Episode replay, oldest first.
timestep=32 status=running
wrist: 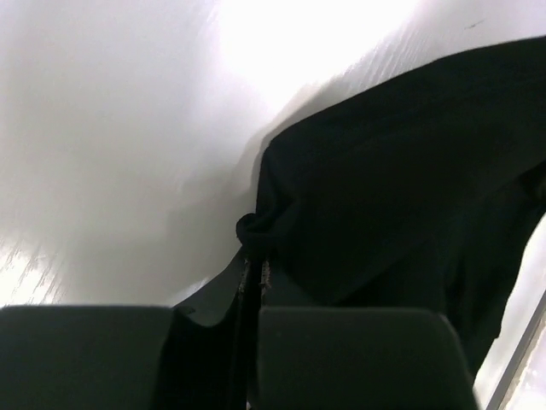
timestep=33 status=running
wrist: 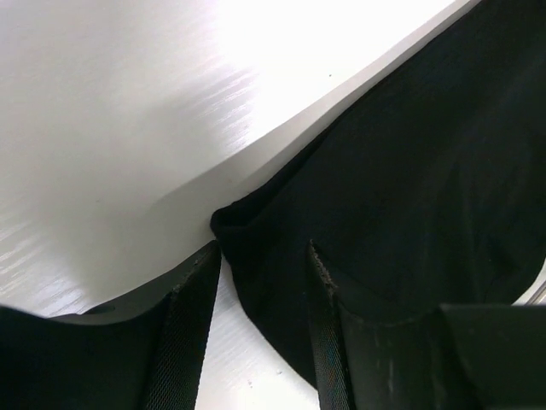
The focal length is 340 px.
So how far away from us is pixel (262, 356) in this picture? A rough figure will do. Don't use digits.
twenty centimetres
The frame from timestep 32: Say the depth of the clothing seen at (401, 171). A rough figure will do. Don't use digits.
fifteen centimetres
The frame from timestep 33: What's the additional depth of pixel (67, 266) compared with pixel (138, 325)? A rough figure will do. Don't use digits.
six centimetres
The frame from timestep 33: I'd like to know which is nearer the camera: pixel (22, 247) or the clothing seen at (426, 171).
pixel (22, 247)
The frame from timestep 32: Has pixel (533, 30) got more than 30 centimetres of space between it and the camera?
no
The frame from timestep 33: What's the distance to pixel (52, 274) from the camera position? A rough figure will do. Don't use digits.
twelve centimetres
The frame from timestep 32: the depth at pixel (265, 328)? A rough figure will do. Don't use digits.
three centimetres
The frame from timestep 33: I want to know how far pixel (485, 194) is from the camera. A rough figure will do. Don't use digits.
twenty-seven centimetres
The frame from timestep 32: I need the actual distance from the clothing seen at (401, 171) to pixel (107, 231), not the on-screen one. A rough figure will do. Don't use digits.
thirteen centimetres
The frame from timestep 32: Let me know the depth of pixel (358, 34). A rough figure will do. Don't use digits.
fifteen centimetres
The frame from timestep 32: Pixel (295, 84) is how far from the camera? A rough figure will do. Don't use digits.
fourteen centimetres
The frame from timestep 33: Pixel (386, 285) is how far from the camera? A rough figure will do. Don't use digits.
twenty-four centimetres
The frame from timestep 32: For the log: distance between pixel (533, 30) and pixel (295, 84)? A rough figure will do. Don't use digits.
eighteen centimetres
